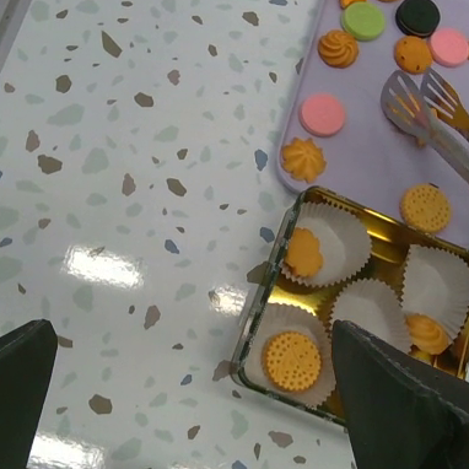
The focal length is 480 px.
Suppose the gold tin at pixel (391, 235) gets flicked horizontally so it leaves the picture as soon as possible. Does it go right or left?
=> right
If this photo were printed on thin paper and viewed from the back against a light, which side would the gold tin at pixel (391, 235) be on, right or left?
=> left
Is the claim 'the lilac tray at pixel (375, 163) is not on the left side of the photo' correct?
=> yes
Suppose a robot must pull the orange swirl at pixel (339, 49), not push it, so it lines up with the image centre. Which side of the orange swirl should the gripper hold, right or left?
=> left
